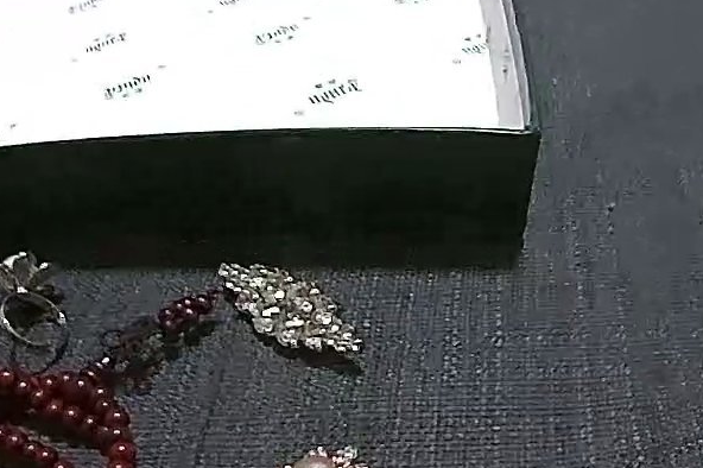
If every pixel's x were replaced by width minus x, which side would the shallow green box at (101, 214) land on, left or right?
Answer:
Right.
A person stands in front of the camera, facing it. Which of their hands, right or left, is farther from the shallow green box at (101, 214)?
Answer:
Left.
